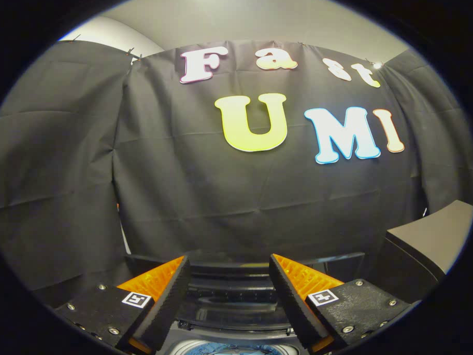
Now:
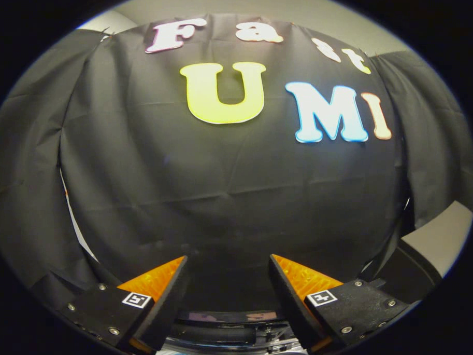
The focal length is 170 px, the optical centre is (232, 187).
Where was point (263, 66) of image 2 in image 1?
[284, 95]
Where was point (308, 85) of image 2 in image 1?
[324, 111]
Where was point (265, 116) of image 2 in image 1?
[289, 142]
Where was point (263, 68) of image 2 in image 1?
[283, 98]
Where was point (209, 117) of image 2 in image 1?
[243, 146]
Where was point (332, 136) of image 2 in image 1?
[347, 156]
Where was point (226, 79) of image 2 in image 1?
[254, 110]
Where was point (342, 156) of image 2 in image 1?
[357, 173]
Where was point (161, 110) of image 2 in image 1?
[202, 139]
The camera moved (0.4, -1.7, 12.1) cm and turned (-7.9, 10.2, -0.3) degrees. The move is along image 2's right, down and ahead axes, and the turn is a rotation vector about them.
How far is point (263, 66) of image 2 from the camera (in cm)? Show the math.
Same point in image 1: (284, 95)
Lens distortion: too large to triangulate
Depth by eye ≈ 53.3 cm
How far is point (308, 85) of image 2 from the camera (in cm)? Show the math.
Same point in image 1: (324, 111)
Lens distortion: too large to triangulate
Depth by eye ≈ 55.0 cm
